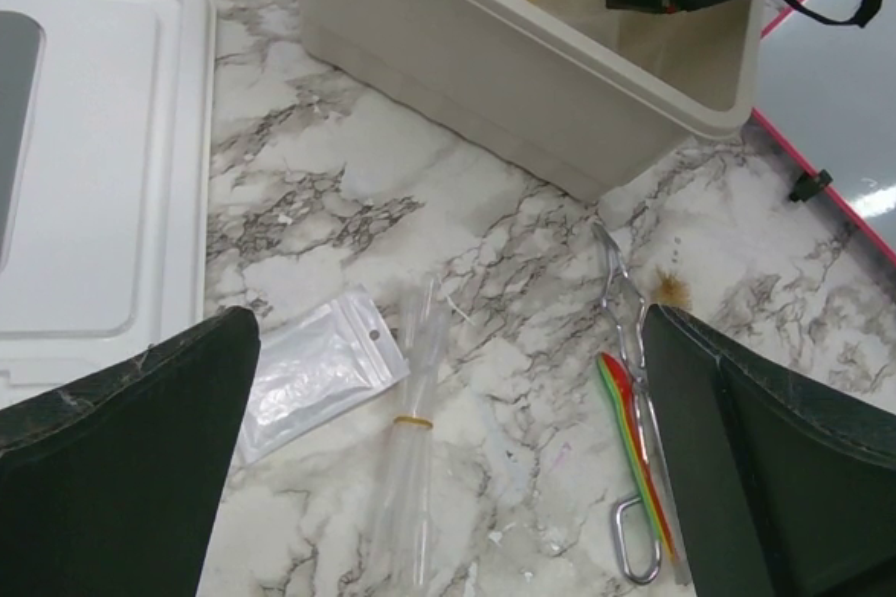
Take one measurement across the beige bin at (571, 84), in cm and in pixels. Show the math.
Real span ≈ 29.5 cm
Opposite edges: (302, 32), (757, 32)
Span in the image = 757 − 302 = 455 px
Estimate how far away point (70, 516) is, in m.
0.08
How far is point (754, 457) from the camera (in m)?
0.09
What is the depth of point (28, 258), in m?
0.33
